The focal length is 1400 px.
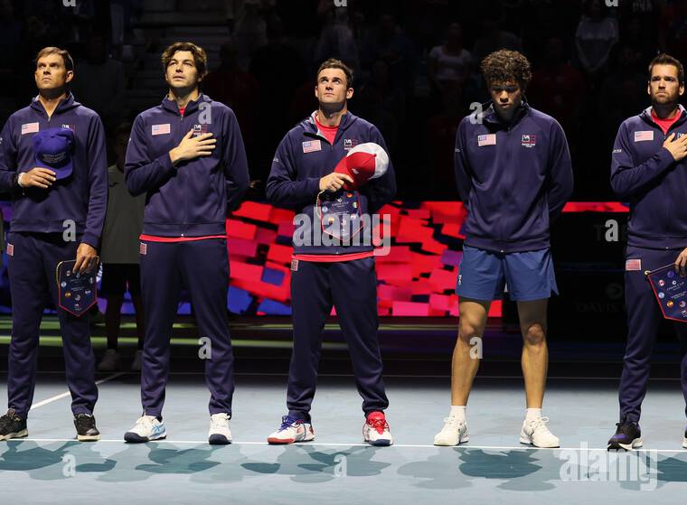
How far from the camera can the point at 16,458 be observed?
7.52 metres

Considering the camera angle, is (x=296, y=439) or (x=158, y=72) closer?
(x=296, y=439)

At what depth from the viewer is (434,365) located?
1226 centimetres

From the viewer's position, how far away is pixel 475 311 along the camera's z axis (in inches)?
316

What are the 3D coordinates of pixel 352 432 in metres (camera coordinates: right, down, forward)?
(0.05, 1.10, 8.55)

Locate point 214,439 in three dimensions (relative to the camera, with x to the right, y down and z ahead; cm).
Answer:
(-74, 107, 798)

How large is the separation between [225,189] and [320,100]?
0.76 meters

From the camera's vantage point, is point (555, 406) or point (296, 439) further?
point (555, 406)

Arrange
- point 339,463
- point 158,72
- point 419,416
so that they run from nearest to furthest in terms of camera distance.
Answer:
point 339,463, point 419,416, point 158,72

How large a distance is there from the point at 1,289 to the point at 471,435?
947cm

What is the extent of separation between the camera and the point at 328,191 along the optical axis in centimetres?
787

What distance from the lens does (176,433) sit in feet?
27.9

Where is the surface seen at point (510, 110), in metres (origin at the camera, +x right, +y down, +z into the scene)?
(0.95, -0.81, 7.97)

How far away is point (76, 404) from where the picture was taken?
8.15m

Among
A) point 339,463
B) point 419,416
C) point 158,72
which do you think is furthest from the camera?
point 158,72

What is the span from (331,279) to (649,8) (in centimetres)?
1003

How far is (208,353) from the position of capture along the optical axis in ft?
26.9

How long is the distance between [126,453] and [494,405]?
3.18 m

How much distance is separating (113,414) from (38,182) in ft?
6.69

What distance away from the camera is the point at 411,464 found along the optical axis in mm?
7402

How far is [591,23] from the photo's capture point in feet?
55.0

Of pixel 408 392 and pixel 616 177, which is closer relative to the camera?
pixel 616 177

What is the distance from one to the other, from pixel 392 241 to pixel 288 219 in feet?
4.19
